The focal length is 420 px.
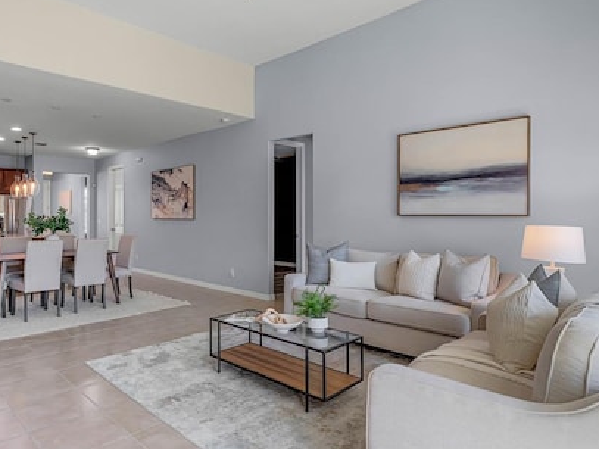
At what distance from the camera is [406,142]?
14.8 feet

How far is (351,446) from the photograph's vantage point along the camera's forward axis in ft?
7.36

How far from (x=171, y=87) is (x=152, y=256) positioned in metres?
4.08

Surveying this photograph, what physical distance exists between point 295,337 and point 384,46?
342 centimetres

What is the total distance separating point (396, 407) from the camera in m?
1.67

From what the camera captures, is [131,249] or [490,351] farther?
[131,249]

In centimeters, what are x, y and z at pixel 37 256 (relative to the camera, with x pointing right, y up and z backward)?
(-290, -36, -426)

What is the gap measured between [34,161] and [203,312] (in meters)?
6.57

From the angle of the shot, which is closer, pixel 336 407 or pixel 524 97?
pixel 336 407

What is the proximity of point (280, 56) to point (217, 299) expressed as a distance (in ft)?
11.4

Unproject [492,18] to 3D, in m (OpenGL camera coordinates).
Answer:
(1.72, 1.88, -4.00)

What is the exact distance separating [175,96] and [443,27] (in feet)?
9.92

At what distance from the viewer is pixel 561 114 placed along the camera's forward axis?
12.2 feet

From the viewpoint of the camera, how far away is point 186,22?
4459 mm

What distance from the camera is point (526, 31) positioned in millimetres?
3850

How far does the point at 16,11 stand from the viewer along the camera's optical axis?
11.5 feet

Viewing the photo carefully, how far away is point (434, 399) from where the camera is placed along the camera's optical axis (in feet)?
5.23

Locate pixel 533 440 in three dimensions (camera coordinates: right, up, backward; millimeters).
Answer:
(716, -674, -1436)

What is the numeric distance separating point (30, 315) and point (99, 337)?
53.4 inches

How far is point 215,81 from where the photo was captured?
5.45m

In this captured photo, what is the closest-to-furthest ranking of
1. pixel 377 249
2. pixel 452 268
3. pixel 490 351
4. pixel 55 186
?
1. pixel 490 351
2. pixel 452 268
3. pixel 377 249
4. pixel 55 186

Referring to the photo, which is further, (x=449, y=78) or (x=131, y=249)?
(x=131, y=249)

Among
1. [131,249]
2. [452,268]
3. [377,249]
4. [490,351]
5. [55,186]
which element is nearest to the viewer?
[490,351]
